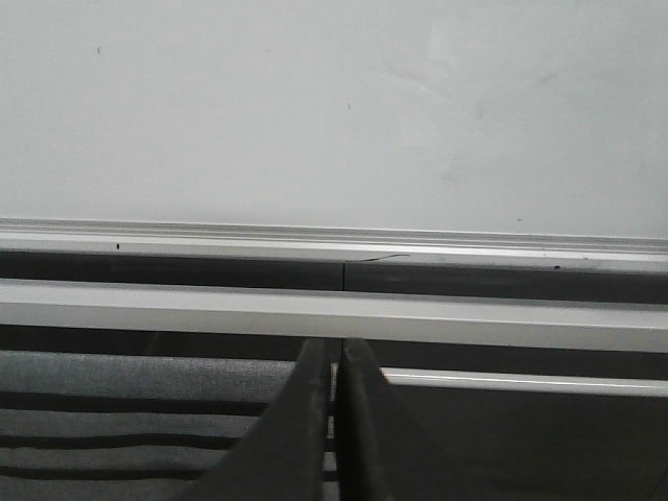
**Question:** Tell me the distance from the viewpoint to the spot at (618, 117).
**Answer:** 0.215 metres, roughly.

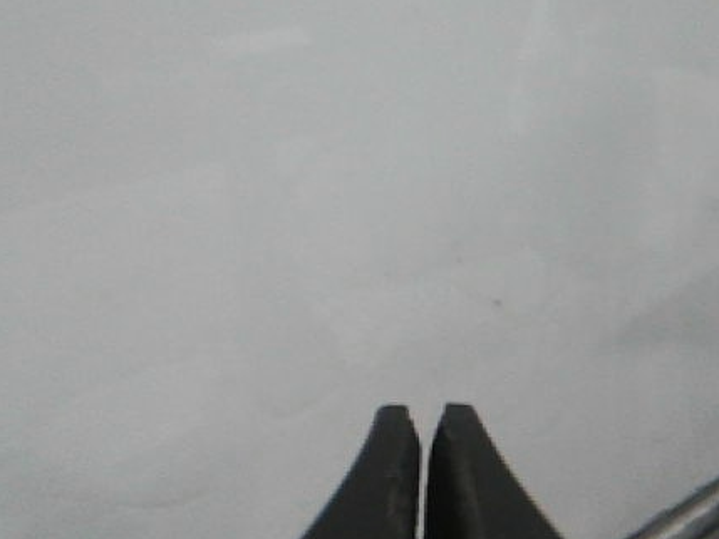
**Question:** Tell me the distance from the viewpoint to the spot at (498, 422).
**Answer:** 0.272 metres, roughly.

